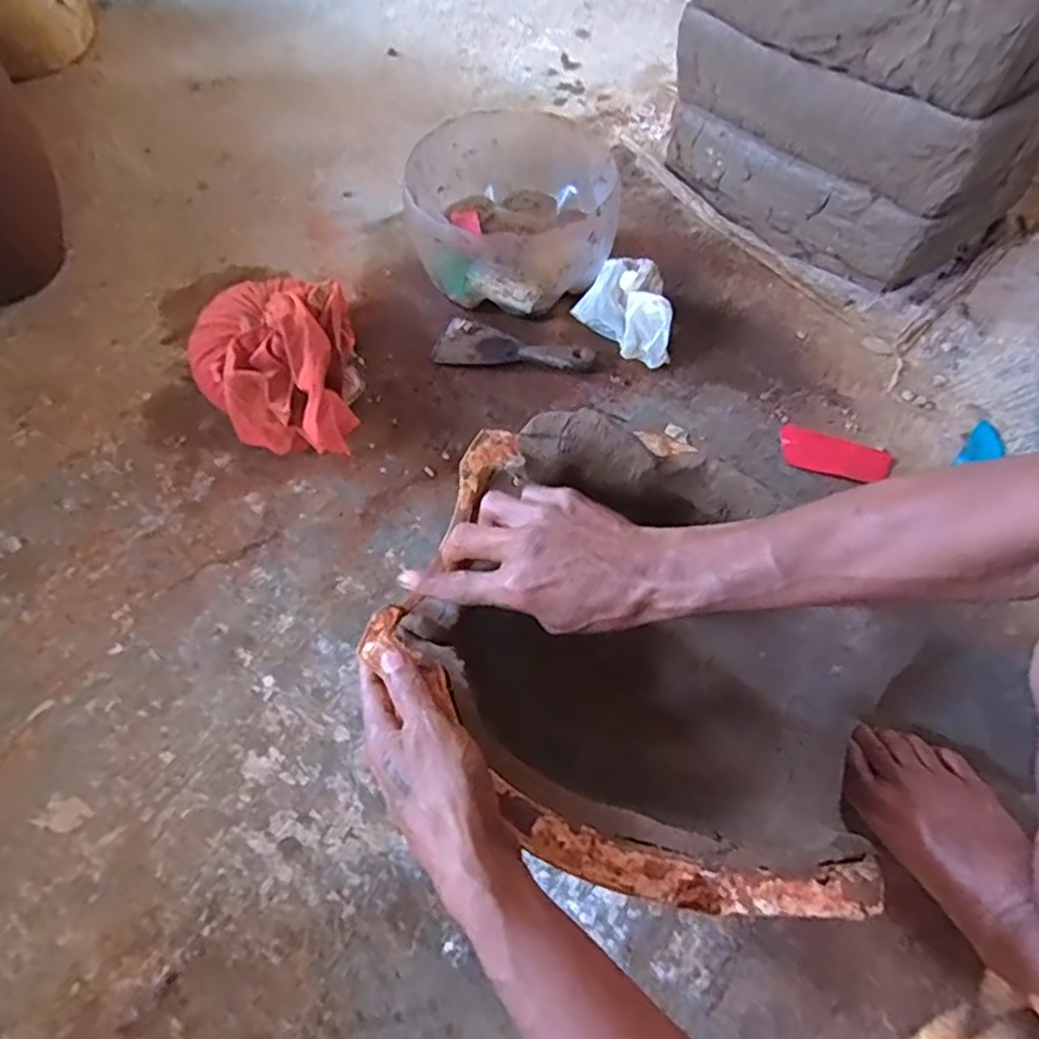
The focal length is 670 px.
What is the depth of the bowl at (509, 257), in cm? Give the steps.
Edge pixels: (404, 212), (619, 212)
Actual size ≈ 26.2 cm
Size in pixels = 619 − 404 = 215 px
Depth = focal length × actual size ÷ size in pixels = 670 × 26.2 ÷ 215 = 81.6 cm
